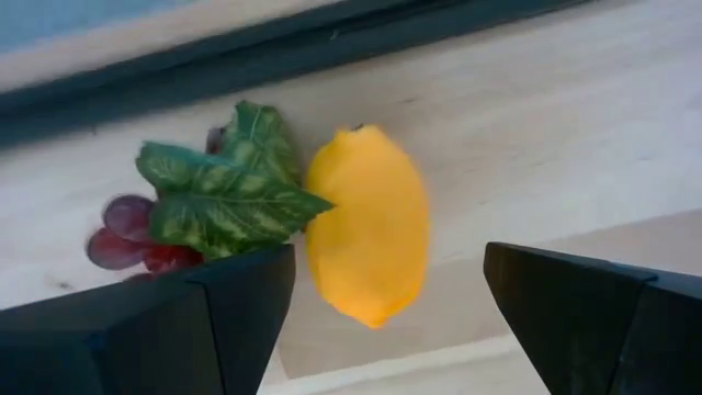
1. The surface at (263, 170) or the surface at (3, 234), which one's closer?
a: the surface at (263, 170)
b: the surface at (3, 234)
a: the surface at (263, 170)
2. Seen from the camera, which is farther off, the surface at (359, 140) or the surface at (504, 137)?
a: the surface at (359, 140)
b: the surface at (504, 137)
b: the surface at (504, 137)
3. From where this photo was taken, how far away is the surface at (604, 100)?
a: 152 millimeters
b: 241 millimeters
a: 152 millimeters
